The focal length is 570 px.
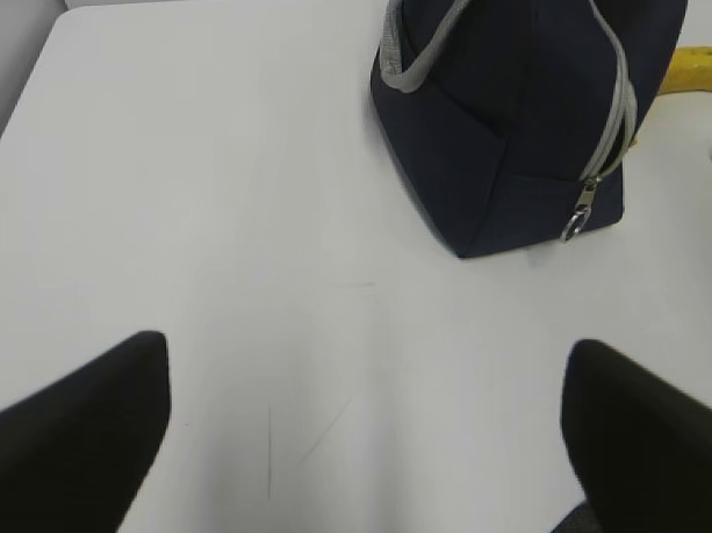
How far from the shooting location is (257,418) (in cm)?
37.6

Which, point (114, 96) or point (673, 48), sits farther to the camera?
point (114, 96)

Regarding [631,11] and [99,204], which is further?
[99,204]

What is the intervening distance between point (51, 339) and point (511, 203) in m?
0.336

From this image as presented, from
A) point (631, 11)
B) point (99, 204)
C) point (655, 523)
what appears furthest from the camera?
point (99, 204)

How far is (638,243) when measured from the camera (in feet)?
1.452

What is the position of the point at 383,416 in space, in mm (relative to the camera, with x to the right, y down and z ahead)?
(18, 96, 372)

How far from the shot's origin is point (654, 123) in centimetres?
52.4

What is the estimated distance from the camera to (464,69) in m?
0.363

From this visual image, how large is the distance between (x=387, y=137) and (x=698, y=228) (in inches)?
10.53

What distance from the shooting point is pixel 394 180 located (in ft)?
1.623

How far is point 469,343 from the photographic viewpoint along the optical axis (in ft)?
1.311

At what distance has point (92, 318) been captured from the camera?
1.381 feet

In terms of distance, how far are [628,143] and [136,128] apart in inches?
17.04

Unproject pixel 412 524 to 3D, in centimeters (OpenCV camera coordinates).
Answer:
(3.3, 14.7, 33.4)

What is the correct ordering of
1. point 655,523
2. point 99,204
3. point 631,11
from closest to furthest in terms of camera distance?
1. point 655,523
2. point 631,11
3. point 99,204

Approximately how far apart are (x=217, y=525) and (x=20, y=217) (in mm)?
313

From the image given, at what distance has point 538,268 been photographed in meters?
0.434

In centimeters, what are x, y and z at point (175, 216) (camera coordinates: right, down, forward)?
(-15.1, -4.2, 48.0)

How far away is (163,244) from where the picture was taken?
46.2cm

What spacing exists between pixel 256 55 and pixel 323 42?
7.5cm

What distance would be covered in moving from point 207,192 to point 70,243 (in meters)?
0.115

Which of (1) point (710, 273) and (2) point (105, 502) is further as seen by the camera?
(1) point (710, 273)
